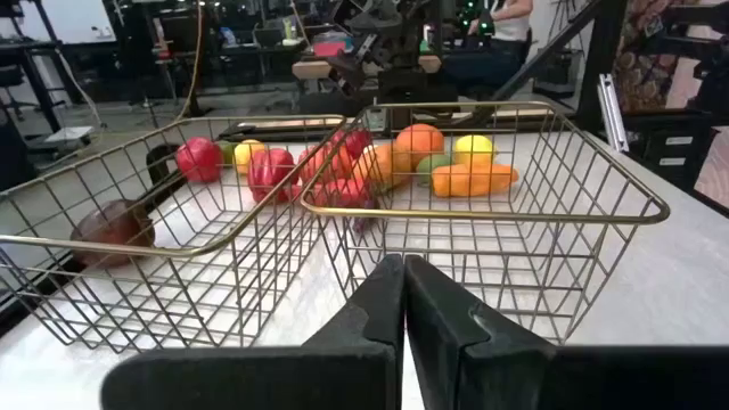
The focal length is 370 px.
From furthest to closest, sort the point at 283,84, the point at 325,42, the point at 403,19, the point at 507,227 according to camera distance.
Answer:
the point at 283,84 → the point at 325,42 → the point at 403,19 → the point at 507,227

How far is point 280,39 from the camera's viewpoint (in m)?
4.632

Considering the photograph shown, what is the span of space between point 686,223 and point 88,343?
0.617 m

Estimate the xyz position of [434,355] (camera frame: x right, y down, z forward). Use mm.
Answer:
(13, 29, 72)

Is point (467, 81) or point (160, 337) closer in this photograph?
point (160, 337)

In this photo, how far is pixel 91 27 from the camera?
412.5cm

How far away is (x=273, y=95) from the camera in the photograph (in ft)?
16.137

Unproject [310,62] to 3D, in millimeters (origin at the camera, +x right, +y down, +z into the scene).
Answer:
(-332, -840, 2107)

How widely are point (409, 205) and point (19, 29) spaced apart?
5120mm

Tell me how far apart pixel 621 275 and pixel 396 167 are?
0.930ft

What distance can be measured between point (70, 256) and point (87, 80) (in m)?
5.277

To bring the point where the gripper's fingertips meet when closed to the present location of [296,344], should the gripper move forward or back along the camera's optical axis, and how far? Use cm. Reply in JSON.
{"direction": "forward", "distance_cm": 18.8}

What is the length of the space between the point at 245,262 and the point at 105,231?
0.483 feet

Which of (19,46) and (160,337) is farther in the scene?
(19,46)

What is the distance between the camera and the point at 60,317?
12.40 inches

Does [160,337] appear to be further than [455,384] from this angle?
Yes

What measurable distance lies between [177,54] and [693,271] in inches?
203.88

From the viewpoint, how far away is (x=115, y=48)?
4299 millimetres

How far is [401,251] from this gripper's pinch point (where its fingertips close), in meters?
0.283

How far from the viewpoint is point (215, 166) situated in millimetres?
590

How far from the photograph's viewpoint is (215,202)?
512mm

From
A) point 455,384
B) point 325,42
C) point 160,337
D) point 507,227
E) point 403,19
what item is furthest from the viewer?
point 325,42

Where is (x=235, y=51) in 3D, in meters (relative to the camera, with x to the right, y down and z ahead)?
(-1.664, -1.961, 4.582)

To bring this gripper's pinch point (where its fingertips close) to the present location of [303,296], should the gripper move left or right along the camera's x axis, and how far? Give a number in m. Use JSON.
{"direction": "left", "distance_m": 0.071}

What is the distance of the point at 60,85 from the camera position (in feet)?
14.253

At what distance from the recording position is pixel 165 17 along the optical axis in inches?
165.61

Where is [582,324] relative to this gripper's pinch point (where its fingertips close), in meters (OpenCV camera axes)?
(0.166, 0.076, 0.191)
